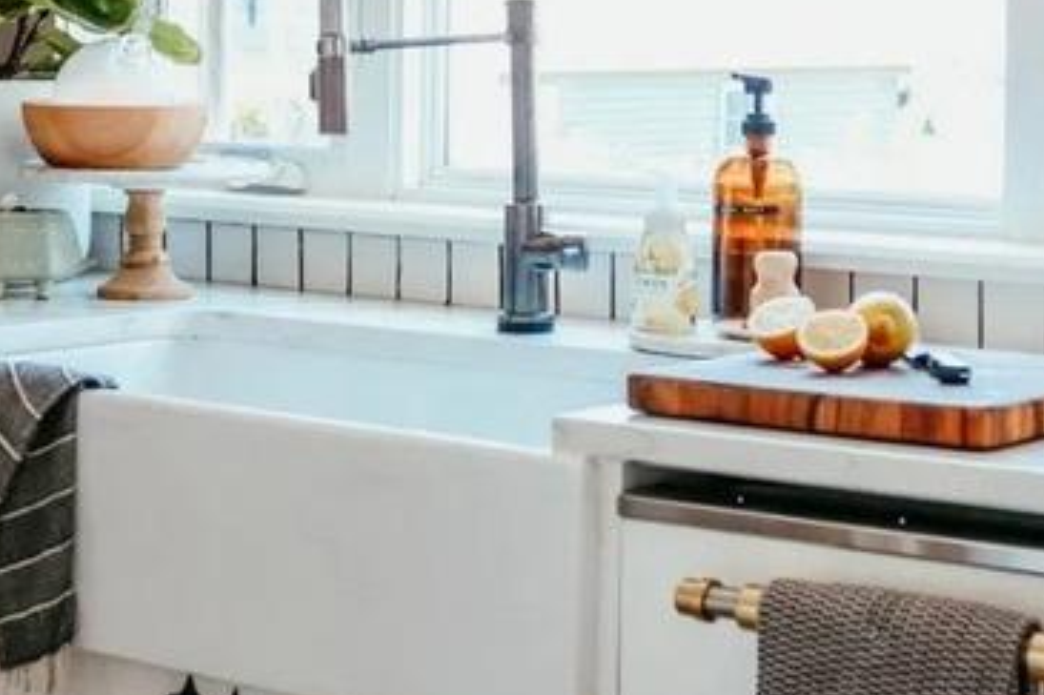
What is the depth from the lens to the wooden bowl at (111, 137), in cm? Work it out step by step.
Opposite edges: (25, 135), (200, 141)
Physical span parallel to the image plane ≈ 21.3 cm
Span in the image = √((200 − 25)² + (141 − 135)²) = 175 px
Focal length ≈ 2820 px
Depth = focal length × physical span / span in the image = 2820 × 21.3 / 175 = 343.2 cm
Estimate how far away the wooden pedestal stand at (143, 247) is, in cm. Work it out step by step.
Opposite edges: (143, 174), (143, 304)
Physical span parallel to the image plane ≈ 15.6 cm
Span in the image = 304 − 174 = 130 px
Depth = focal length × physical span / span in the image = 2820 × 15.6 / 130 = 338.4 cm
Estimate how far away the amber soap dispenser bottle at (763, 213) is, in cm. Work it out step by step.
Opposite edges: (745, 74), (741, 324)
Physical span parallel to the image plane ≈ 26.0 cm
Span in the image = √((745 − 741)² + (324 − 74)²) = 250 px
Depth = focal length × physical span / span in the image = 2820 × 26.0 / 250 = 293.3 cm
